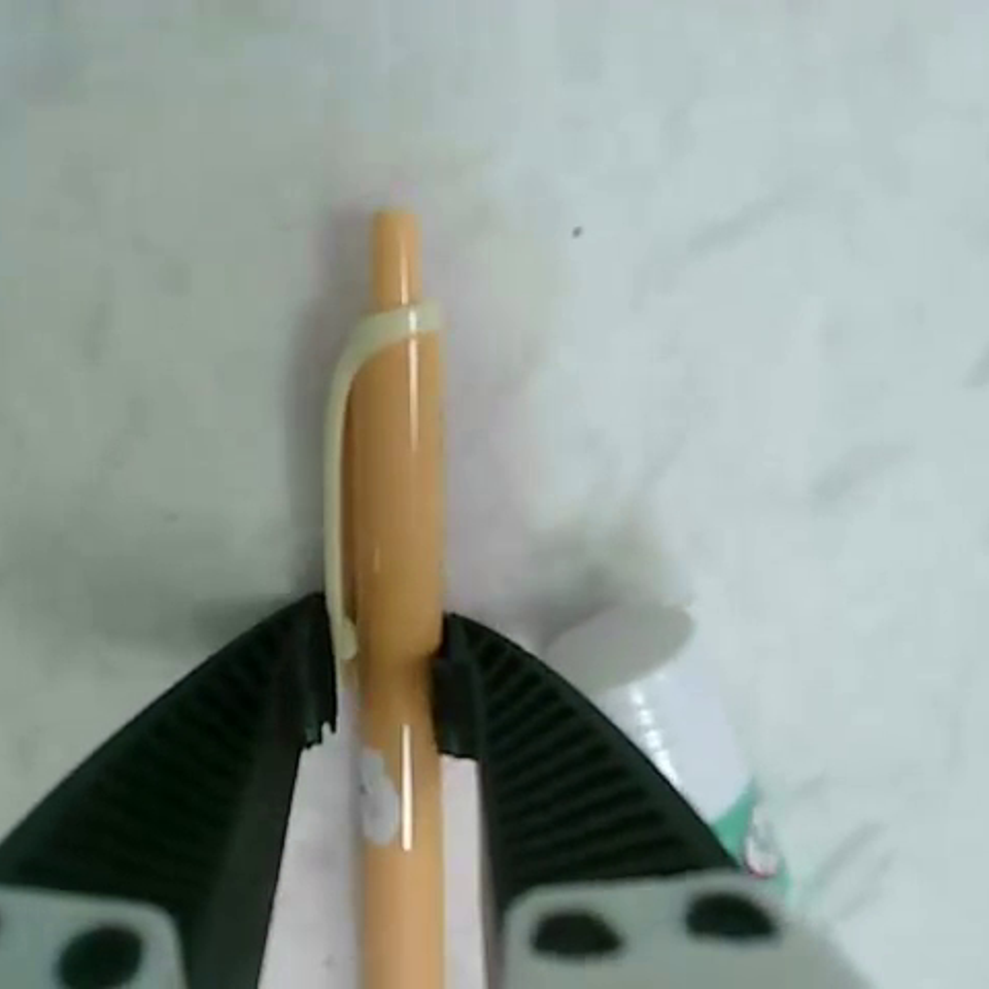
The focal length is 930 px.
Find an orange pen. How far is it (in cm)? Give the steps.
Pixel: (402, 472)
Endpoints: (328, 599), (444, 599)
Size in pixels = 444 − 328 = 116 px
Actual size ≈ 1.5 cm
Depth = focal length × actual size / size in pixels = 930 × 1.5 / 116 = 12.0 cm
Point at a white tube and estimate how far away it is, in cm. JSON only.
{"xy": [670, 732], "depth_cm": 12.1}
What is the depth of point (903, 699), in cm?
14.1
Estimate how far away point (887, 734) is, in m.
0.142
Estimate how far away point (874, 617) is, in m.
0.137
